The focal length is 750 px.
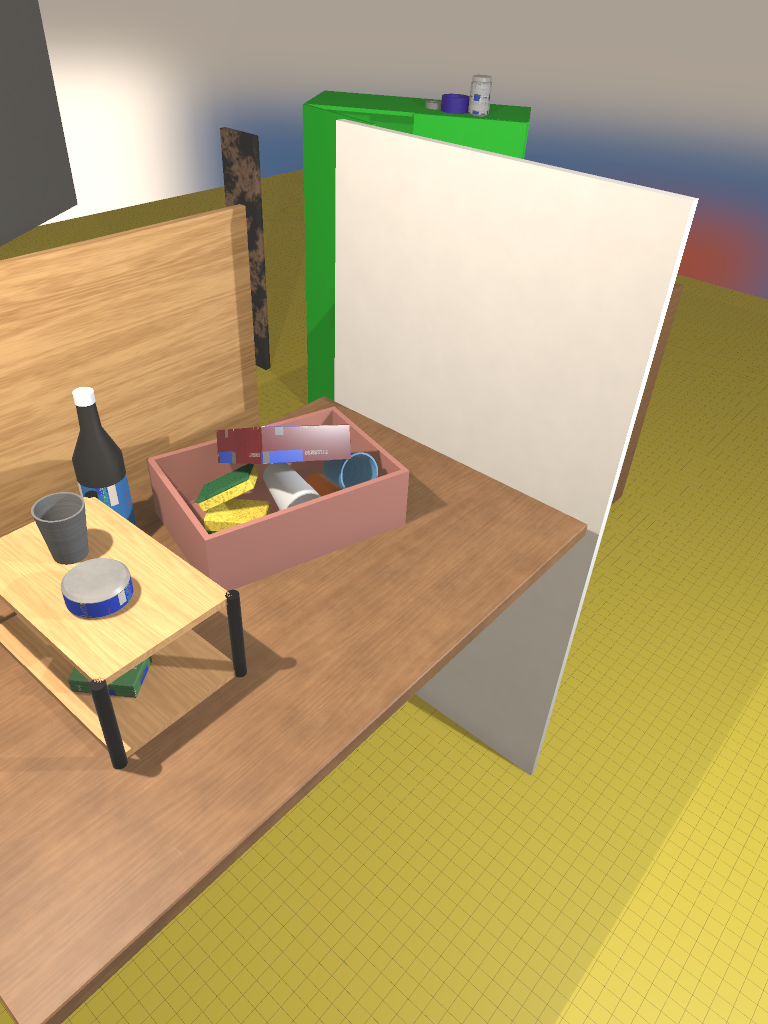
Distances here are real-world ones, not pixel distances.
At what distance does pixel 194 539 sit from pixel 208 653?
0.634 feet

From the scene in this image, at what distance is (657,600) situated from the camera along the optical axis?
2.52 metres

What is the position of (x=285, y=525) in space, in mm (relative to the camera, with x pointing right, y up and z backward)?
(-160, -22, -1220)

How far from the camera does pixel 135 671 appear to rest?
1.04 metres

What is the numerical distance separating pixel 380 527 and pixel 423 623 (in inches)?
9.16

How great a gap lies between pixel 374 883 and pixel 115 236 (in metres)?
1.50

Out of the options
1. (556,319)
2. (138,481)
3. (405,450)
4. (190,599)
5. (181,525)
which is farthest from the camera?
(138,481)

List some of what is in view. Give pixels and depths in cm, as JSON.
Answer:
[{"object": "cup", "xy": [287, 486], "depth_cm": 129.6}]

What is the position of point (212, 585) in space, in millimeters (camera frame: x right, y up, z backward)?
(-232, -99, -1013)

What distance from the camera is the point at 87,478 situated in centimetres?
117.4

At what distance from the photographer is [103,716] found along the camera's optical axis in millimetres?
895

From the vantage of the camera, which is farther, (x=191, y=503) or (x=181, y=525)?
(x=191, y=503)

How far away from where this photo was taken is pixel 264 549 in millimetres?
1223

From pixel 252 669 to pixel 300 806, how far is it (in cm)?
91.4

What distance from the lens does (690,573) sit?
2635 millimetres

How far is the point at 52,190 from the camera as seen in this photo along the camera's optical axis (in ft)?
17.72

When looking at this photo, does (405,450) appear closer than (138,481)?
Yes

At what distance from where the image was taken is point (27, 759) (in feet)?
3.17
